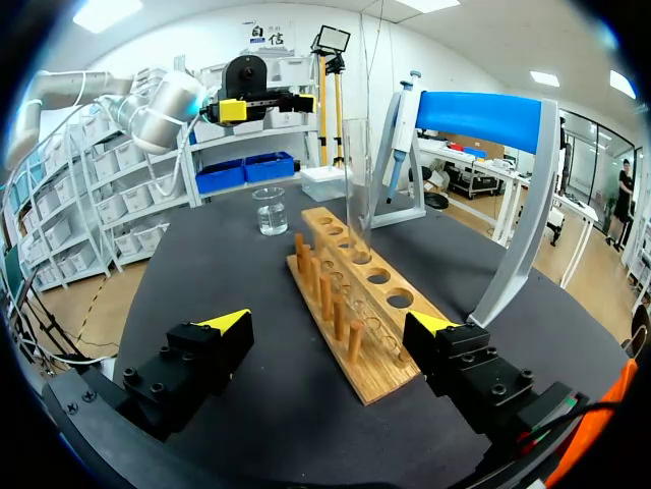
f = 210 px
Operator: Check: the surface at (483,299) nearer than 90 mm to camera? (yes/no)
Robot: No.
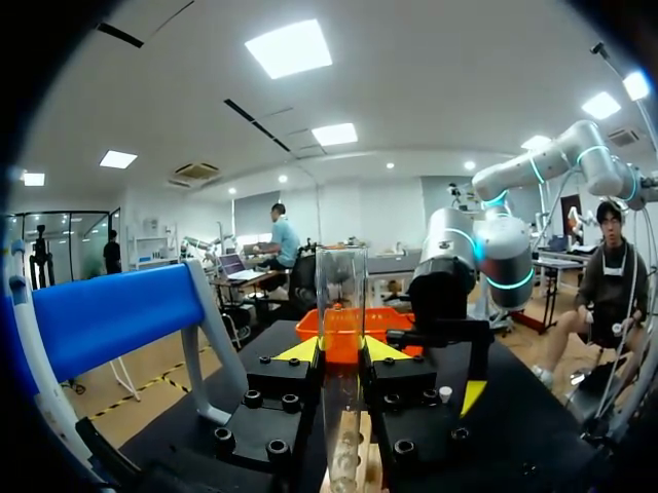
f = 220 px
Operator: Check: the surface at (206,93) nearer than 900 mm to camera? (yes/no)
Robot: No.
